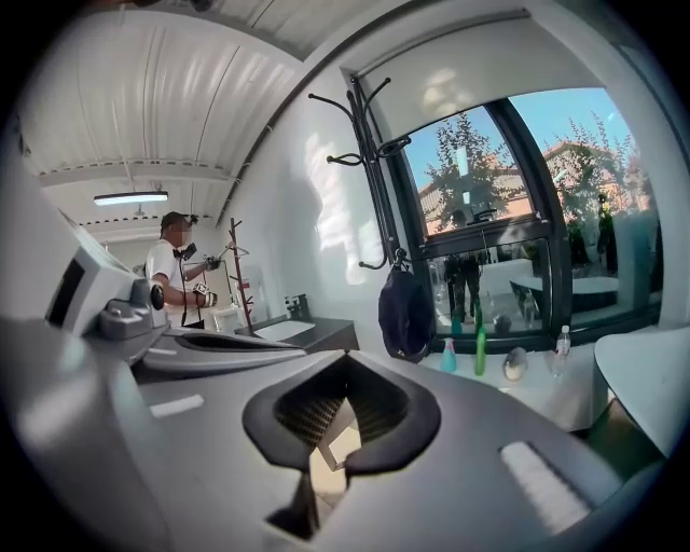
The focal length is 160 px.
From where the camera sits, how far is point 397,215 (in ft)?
2.84

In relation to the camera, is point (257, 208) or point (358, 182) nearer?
point (358, 182)

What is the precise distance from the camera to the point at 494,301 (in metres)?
0.71

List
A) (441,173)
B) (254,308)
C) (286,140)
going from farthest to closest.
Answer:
(254,308) → (286,140) → (441,173)

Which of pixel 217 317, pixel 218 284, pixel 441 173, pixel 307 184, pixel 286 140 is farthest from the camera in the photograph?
pixel 218 284

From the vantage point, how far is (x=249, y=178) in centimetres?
176.1

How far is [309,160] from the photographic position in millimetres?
988

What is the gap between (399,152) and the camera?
0.85 m

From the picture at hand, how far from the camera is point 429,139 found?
0.75m

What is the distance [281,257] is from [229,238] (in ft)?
7.03

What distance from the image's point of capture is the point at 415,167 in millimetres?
841

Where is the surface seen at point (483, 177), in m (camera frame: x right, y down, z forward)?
(0.707, -0.498, 0.624)

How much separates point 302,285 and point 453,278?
0.99 meters

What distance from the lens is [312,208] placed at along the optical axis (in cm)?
101.0

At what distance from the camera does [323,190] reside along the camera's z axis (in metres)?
0.93

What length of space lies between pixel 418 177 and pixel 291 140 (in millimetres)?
1091

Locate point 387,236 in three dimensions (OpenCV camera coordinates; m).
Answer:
(0.109, -0.099, 0.428)

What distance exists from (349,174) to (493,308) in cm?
108.7

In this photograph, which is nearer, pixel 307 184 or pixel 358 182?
pixel 358 182

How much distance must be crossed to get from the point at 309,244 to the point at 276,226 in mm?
510

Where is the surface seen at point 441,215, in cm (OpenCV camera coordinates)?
(52.1, -32.1, 80.0)

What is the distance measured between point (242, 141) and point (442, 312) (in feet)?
9.05
